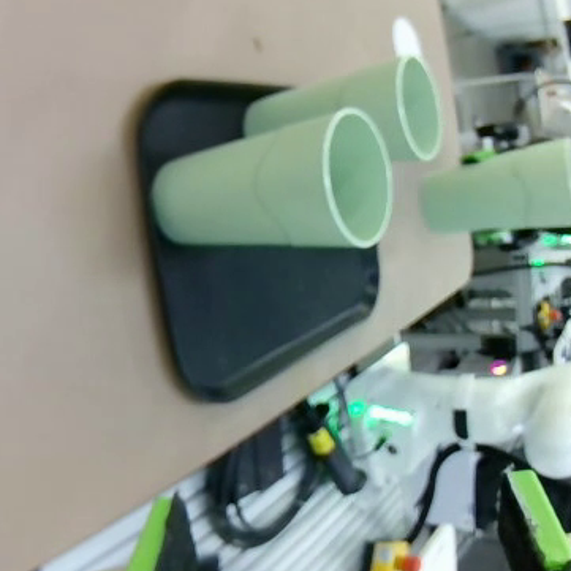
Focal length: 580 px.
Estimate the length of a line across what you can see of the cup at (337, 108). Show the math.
True span ≈ 16.7 cm
Opposite edges: (249, 108), (438, 108)
Span in pixels = 438 - 249 = 189 px
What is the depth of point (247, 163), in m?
0.356
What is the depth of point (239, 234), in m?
0.386
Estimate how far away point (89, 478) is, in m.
0.361
